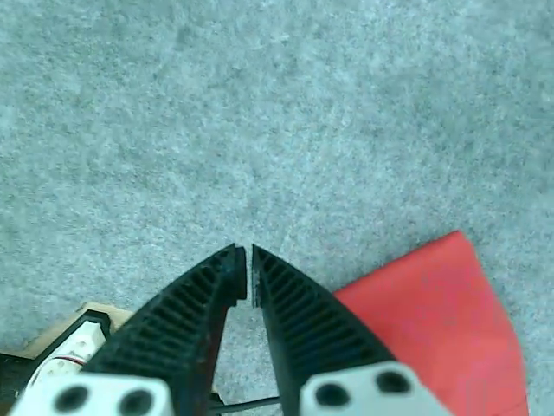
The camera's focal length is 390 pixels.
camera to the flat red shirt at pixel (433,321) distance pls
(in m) 0.272 meters
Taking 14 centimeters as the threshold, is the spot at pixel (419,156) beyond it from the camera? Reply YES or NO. YES
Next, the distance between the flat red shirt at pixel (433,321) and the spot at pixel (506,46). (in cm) 17.9 centimeters
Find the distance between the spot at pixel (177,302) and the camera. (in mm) 102 millimeters
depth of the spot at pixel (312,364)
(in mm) 86 millimeters
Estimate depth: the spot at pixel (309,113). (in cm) 23.2 centimeters
